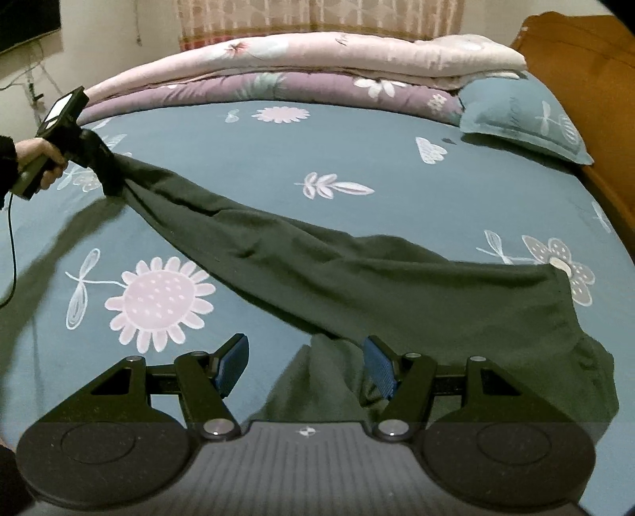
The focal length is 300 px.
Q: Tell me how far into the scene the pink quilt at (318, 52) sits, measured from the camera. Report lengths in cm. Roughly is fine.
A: Looks like 69 centimetres.
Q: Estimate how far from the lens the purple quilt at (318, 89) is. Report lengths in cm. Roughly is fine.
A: Somewhere near 76 centimetres.
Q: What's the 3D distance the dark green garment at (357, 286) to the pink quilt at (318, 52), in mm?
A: roughly 758 millimetres
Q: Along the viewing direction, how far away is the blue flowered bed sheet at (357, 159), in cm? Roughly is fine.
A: Depth: 53 centimetres.
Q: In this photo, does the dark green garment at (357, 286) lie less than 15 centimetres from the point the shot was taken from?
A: No
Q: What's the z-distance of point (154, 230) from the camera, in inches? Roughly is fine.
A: 16 inches, roughly.
